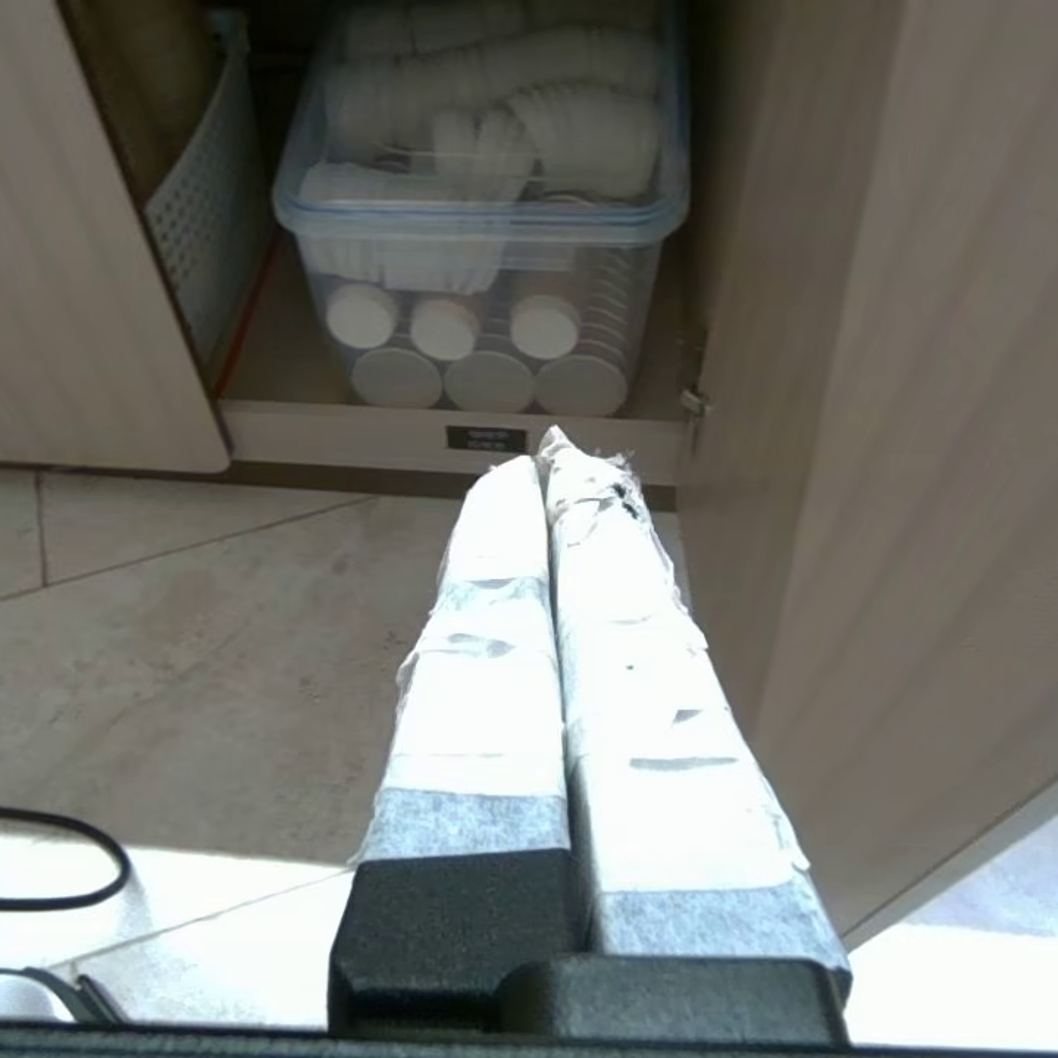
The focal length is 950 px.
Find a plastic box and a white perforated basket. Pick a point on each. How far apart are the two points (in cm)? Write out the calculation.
Plastic box: at (479, 185), depth ~ 73.9 cm
White perforated basket: at (204, 215), depth ~ 83.5 cm
Difference in the image plane ~ 24.4 cm
Depth difference = 83.5 - 73.9 = 9.6 cm
Total distance = sqrt(difference in the image plane**2 + depth difference**2) = sqrt(24.4**2 + 9.6**2) = 26.2 cm
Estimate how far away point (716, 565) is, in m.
0.694
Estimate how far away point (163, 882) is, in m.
0.719
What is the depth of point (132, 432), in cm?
84.9
